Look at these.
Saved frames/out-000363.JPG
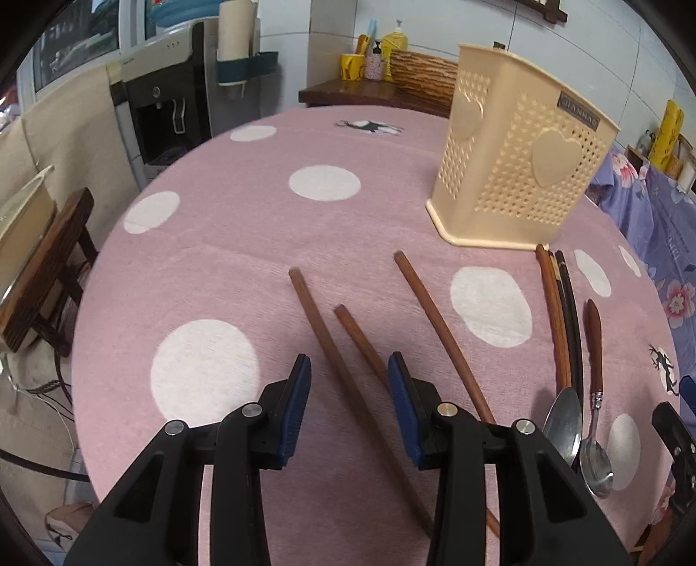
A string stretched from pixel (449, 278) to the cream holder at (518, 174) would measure 0.094 meters.
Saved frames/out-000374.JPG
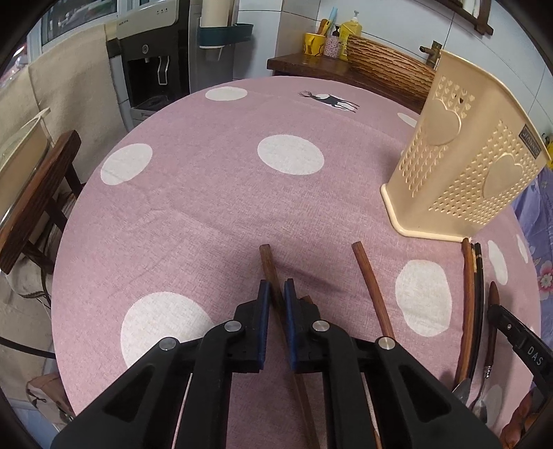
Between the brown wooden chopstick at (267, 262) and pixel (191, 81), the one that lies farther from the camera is pixel (191, 81).
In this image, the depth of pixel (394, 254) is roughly 0.154 meters.
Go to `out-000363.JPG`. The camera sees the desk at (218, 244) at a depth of 0.184 meters.
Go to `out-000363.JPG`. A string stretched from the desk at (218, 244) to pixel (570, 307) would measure 0.294 meters.
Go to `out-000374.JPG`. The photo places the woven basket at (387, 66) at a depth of 0.402 meters.
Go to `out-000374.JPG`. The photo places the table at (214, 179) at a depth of 0.176 meters.
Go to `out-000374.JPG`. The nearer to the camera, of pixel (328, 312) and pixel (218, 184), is pixel (328, 312).
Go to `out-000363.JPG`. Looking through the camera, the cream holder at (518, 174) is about 0.148 meters away.
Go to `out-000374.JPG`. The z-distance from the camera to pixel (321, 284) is 0.135 meters.
